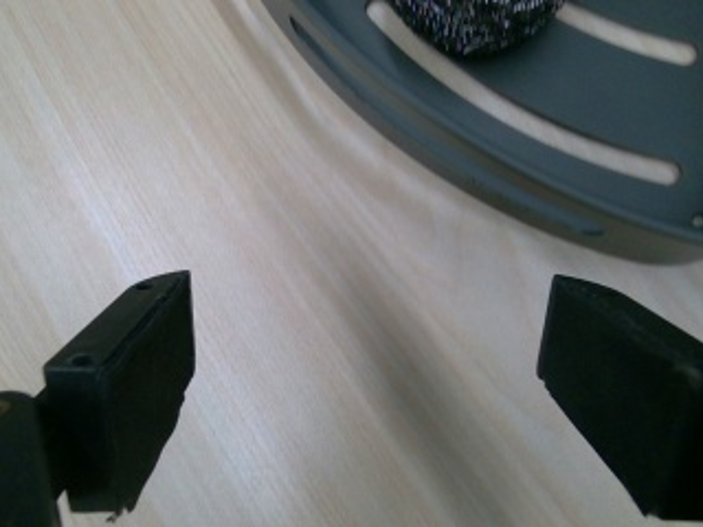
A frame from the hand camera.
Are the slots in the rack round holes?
No, they are long and narrow.
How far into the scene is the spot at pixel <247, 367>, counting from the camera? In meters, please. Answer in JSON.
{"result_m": 0.164}
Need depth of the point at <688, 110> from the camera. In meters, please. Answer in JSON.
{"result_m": 0.164}
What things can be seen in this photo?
A slotted rack with a sparkly scrubber-like object on it, a wood-grain surface, and two gripper fingers.
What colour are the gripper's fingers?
The gripper's fingers are black.
